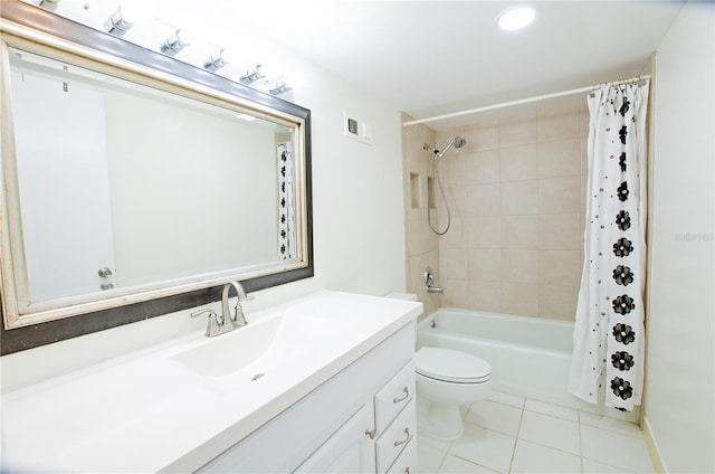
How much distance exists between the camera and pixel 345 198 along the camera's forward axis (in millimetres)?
1845

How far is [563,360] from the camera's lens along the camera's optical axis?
208 cm

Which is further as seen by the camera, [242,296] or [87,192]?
[242,296]

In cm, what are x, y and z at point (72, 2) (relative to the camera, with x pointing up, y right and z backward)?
(62, -76, -83)

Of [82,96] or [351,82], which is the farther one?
[351,82]

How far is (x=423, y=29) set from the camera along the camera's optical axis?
4.64 ft

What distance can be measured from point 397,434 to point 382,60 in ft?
5.77

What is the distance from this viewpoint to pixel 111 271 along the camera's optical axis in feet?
3.07

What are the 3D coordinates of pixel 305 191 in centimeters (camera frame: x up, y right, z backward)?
(22, -25, -153)

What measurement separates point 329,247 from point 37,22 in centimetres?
128

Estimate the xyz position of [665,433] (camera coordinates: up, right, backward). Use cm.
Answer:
(-93, 147, -149)

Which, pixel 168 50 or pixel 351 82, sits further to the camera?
pixel 351 82

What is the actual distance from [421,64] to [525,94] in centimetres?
98

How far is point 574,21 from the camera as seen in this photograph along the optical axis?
139 centimetres

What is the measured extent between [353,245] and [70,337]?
1.33m

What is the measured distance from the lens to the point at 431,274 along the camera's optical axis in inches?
112

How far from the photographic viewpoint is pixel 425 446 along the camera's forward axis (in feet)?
5.89

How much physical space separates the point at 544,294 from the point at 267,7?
2.84 metres

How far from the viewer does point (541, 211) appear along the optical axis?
2.69 meters

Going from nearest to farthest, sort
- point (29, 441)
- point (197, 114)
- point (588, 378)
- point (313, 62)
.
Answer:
point (29, 441) < point (197, 114) < point (313, 62) < point (588, 378)

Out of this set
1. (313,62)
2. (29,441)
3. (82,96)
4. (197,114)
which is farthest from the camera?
(313,62)

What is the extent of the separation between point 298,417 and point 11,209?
2.75ft

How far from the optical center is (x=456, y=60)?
172cm
